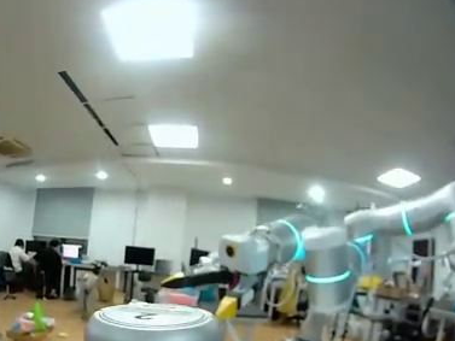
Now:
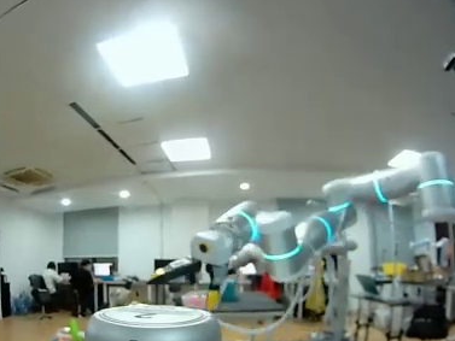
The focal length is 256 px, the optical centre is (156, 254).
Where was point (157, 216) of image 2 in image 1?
[133, 201]
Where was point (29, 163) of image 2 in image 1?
[8, 133]
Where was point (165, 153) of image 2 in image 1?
[151, 137]
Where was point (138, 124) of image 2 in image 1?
[128, 103]
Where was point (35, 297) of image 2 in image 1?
[0, 275]
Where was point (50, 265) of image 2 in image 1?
[18, 242]
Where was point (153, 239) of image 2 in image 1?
[126, 224]
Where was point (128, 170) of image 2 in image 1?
[109, 151]
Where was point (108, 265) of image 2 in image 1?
[77, 247]
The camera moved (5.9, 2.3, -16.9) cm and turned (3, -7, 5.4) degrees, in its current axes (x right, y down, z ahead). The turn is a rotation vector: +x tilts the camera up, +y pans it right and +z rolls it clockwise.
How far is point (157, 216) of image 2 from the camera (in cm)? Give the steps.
Match in image 1: (133, 201)
Lens distortion: small
With the camera's turn undone = (133, 201) rotated by (-3, 7, -5.4) degrees = (160, 216)
Parallax in x = 160 - 157 = 3 px, too small to triangulate
Depth by eye ≈ 559.9 cm
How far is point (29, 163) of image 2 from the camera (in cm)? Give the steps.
Match in image 1: (8, 133)
Lens distortion: too large to triangulate
Depth by eye ≈ 341.3 cm
